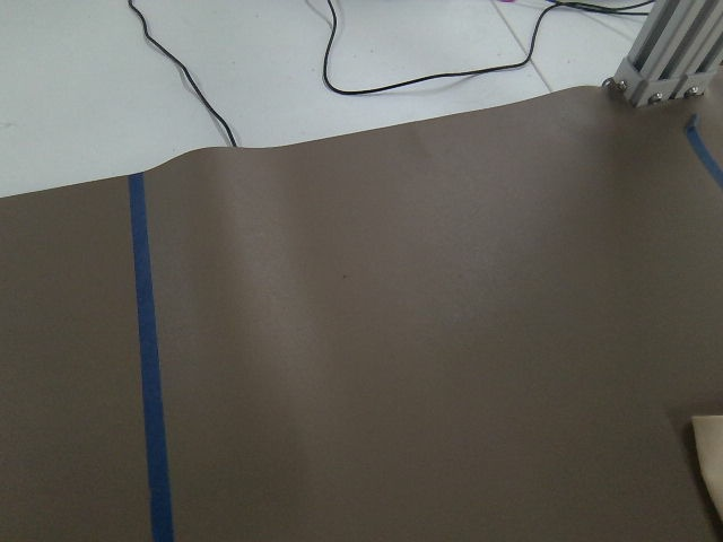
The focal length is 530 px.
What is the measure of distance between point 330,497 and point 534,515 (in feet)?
0.331

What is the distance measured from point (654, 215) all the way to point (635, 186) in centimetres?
2.5

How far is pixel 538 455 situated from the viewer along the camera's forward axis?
27.3 cm

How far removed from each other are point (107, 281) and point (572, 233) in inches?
11.61

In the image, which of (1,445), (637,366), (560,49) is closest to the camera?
(1,445)

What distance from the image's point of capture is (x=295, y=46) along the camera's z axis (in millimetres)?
598

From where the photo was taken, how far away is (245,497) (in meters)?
0.260

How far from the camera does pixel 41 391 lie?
28.4 centimetres

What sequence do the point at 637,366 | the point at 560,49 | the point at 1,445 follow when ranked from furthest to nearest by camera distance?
the point at 560,49
the point at 637,366
the point at 1,445

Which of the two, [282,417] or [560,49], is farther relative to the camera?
[560,49]

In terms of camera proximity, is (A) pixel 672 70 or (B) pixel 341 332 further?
(A) pixel 672 70

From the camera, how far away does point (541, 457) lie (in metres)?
0.272

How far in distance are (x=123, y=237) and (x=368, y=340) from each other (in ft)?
0.560

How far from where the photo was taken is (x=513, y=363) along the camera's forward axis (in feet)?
0.979

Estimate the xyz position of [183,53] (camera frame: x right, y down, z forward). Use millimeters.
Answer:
(-200, -247, 588)

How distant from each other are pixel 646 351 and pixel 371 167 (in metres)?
0.209

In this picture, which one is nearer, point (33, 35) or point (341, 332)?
point (341, 332)

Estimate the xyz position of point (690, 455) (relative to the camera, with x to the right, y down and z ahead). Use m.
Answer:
(0.172, 0.095, 0.274)

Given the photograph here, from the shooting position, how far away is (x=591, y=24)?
2.075 feet

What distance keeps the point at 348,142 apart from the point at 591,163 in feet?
0.572

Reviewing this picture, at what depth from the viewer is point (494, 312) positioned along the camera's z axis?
31.4 cm

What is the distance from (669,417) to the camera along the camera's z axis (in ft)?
0.933

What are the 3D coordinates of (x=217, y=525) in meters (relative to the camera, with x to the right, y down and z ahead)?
(-0.070, 0.121, 0.253)
